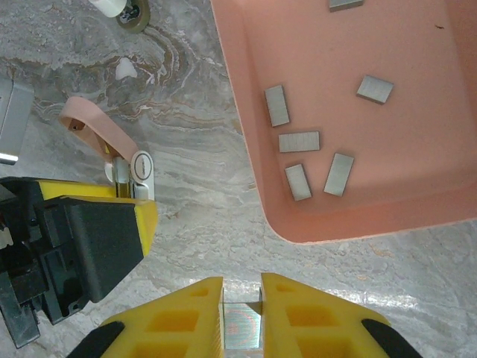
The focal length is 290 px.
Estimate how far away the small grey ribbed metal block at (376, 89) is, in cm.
17.0
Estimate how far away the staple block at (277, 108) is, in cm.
19.3
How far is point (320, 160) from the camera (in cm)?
19.5
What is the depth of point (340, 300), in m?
0.07
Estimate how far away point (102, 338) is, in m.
0.06
